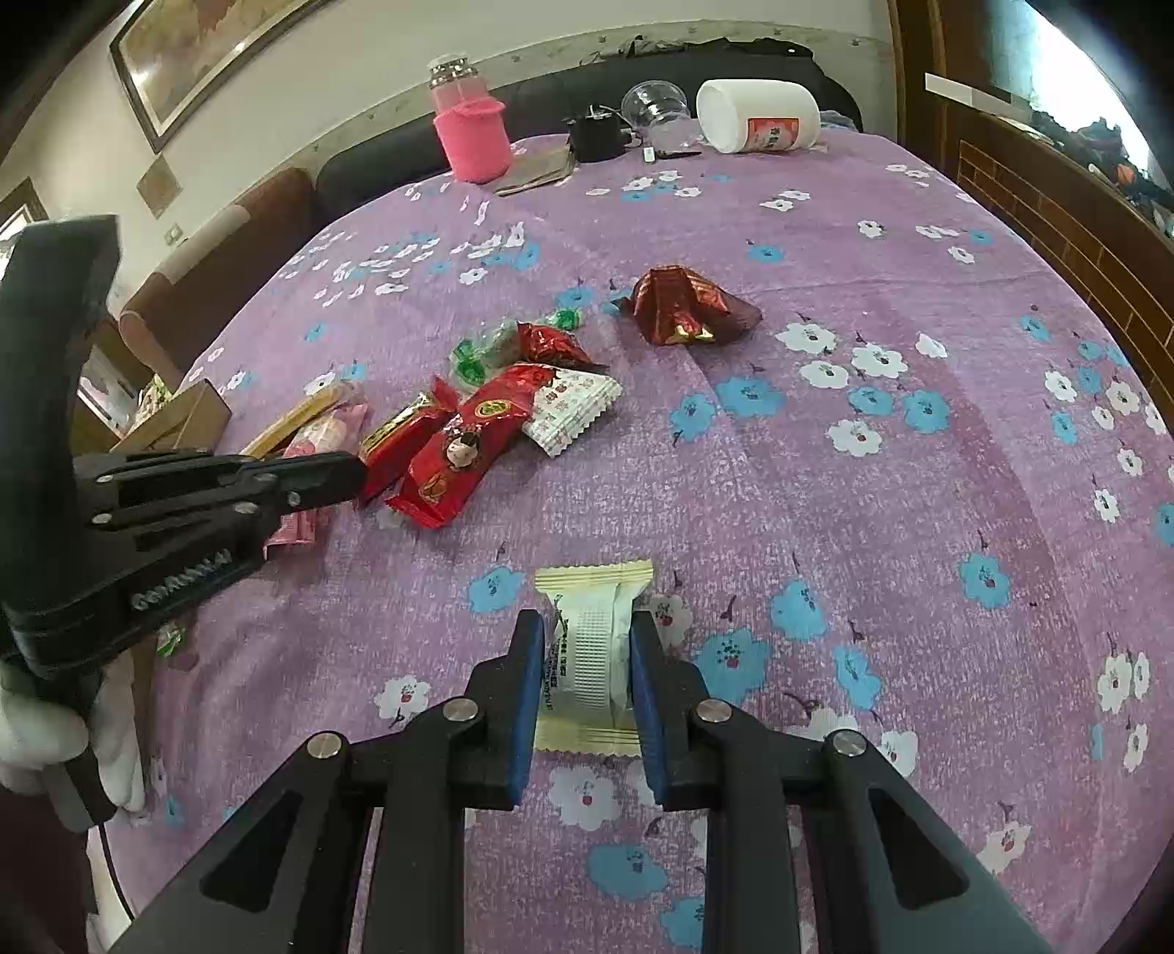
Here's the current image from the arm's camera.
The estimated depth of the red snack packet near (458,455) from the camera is 16 centimetres.
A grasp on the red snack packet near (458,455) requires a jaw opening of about 2 centimetres.
